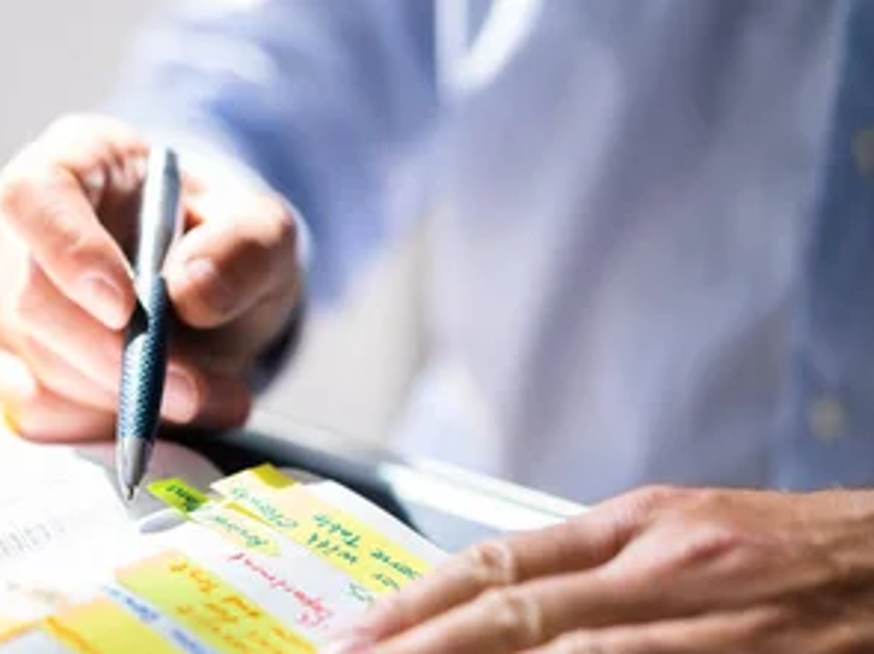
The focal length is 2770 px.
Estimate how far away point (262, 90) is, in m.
1.163
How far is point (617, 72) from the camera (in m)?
1.176
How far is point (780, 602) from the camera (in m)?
0.744
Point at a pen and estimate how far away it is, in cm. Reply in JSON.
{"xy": [146, 321], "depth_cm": 88.0}
